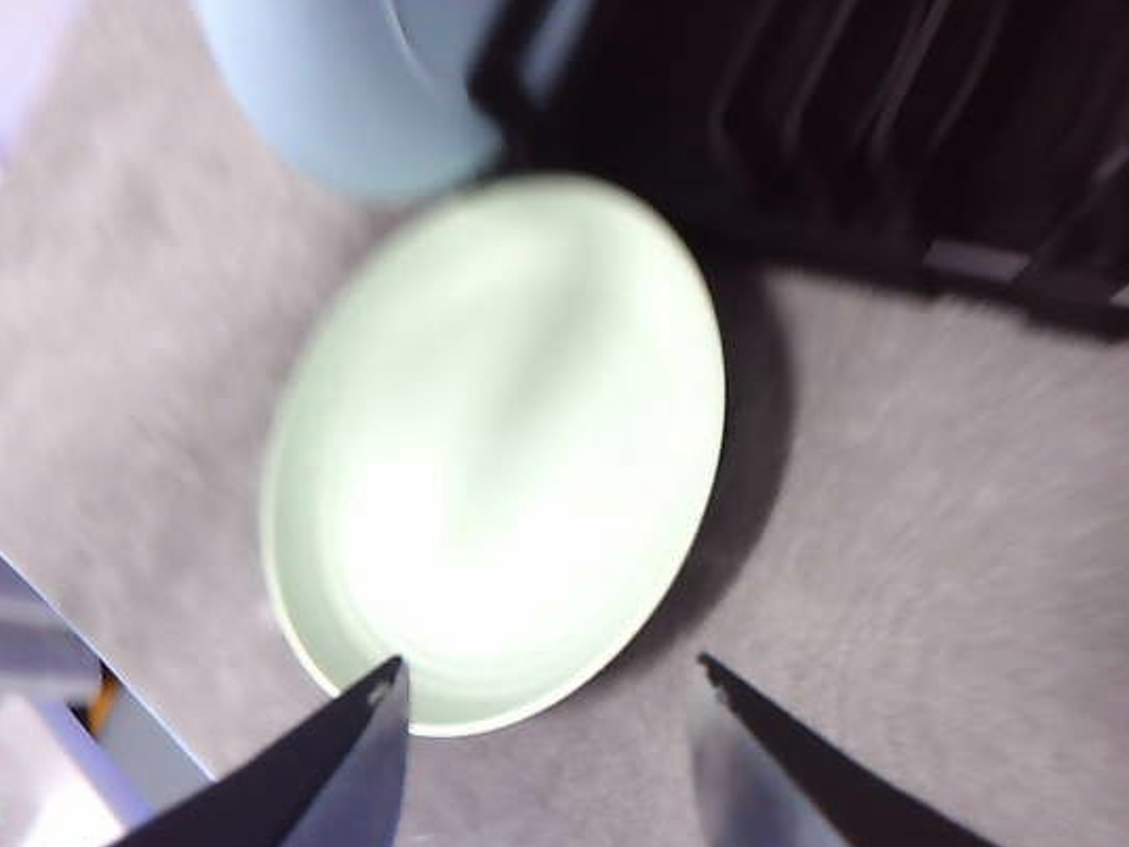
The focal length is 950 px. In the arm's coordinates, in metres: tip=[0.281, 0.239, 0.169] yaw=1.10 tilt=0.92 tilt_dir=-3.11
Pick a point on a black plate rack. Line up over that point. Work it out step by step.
Black plate rack: at (875, 121)
Spot straight below the gripper: (855, 789)
Error right in the image ≈ 0.043 m
Error up in the image ≈ 0.142 m
Image right, in the arm's axes = (cos(yaw), sin(yaw)) = (cos(1.10), sin(1.10)) = (0.454, 0.891)
Image up, in the arm's axes = (-sin(yaw), cos(yaw)) = (-0.891, 0.454)
Move = error right * image right + error up * image up = 0.043 * (0.454, 0.891) + 0.142 * (-0.891, 0.454) = (-0.107, 0.103) m
Goal = tip + move = (0.281, 0.239) + (-0.107, 0.103) = (0.174, 0.342) m
Distance to move = sqrt((-0.107)^2 + 0.103^2) = 0.149 m
Lined up already (within 0.02 m)? 0.149 >= 0.02, so no
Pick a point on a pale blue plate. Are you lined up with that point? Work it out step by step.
Pale blue plate: at (346, 89)
Spot straight below the gripper: (855, 789)
Error right in the image ≈ -0.098 m
Error up in the image ≈ 0.197 m
Image right, in the arm's axes = (cos(yaw), sin(yaw)) = (cos(1.10), sin(1.10)) = (0.454, 0.891)
Image up, in the arm's axes = (-sin(yaw), cos(yaw)) = (-0.891, 0.454)
Move = error right * image right + error up * image up = -0.098 * (0.454, 0.891) + 0.197 * (-0.891, 0.454) = (-0.220, 0.002) m
Goal = tip + move = (0.281, 0.239) + (-0.220, 0.002) = (0.061, 0.241) m
Distance to move = sqrt((-0.220)^2 + 0.002^2) = 0.220 m
Lined up (within 0.02 m)? 0.220 >= 0.02, so no
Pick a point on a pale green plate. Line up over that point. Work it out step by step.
Pale green plate: at (493, 447)
Spot straight below the gripper: (855, 789)
Error right in the image ≈ -0.116 m
Error up in the image ≈ 0.126 m
Image right, in the arm's axes = (cos(yaw), sin(yaw)) = (cos(1.10), sin(1.10)) = (0.454, 0.891)
Image up, in the arm's axes = (-sin(yaw), cos(yaw)) = (-0.891, 0.454)
Move = error right * image right + error up * image up = -0.116 * (0.454, 0.891) + 0.126 * (-0.891, 0.454) = (-0.165, -0.046) m
Goal = tip + move = (0.281, 0.239) + (-0.165, -0.046) = (0.116, 0.193) m
Distance to move = sqrt((-0.165)^2 + (-0.046)^2) = 0.171 m
Lined up already (within 0.02 m)? 0.171 >= 0.02, so no
